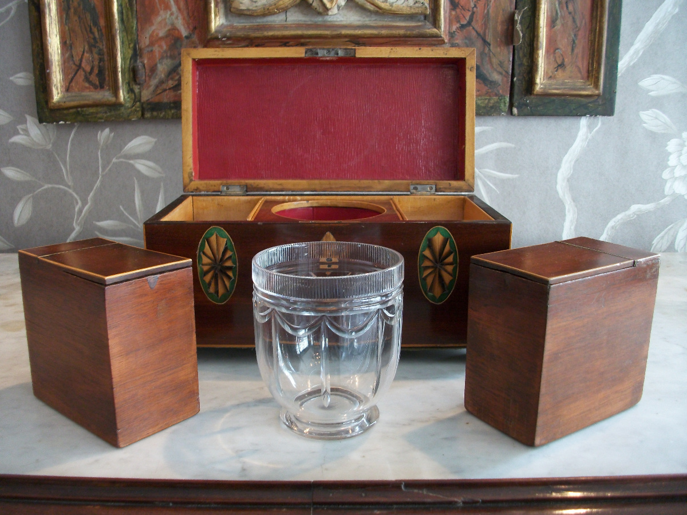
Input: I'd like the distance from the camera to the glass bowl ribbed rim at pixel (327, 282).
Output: Somewhere near 58.8 cm.
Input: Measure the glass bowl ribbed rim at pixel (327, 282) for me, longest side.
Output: I make the glass bowl ribbed rim at pixel (327, 282) about 10.5 cm.
